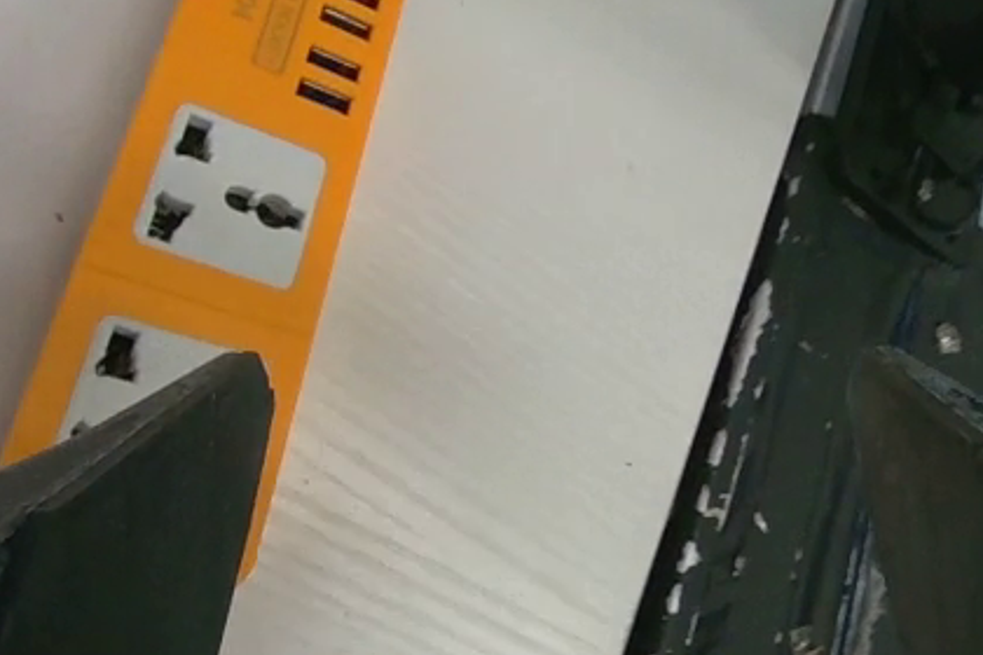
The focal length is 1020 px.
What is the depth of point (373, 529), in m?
0.237
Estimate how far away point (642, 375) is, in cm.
29.2
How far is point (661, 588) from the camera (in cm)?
27.3
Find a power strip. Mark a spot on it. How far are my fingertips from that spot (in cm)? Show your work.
Where the fingertips would meet: at (560, 371), depth ≈ 14.9 cm
Power strip: at (209, 251), depth ≈ 20.7 cm
Ahead = object depth - fingertip depth = 20.7 - 14.9 = 5.8 cm
Right of the fingertips ≈ -7.3 cm
Down from the fingertips ≈ -1.7 cm
Distance = √(ahead² + right² + down²) = √(5.8² + (-7.3)² + (-1.7)²) = 9.5 cm
